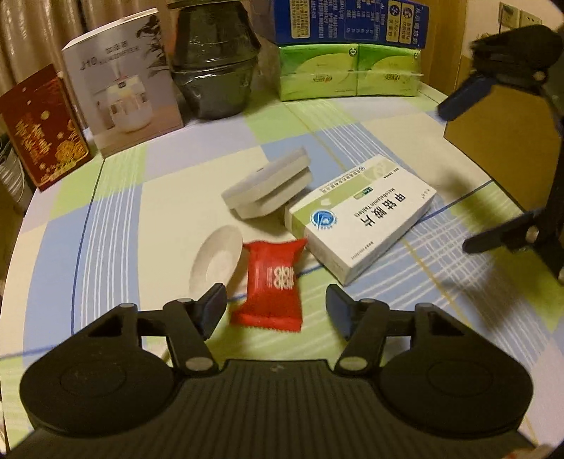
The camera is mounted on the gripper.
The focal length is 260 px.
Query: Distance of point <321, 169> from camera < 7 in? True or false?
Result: false
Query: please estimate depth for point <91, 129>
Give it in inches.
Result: Estimated at 11.0 in.
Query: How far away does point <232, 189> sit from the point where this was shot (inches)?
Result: I'd estimate 7.7 in.
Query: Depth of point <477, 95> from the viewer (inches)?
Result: It's roughly 5.1 in from the lens.
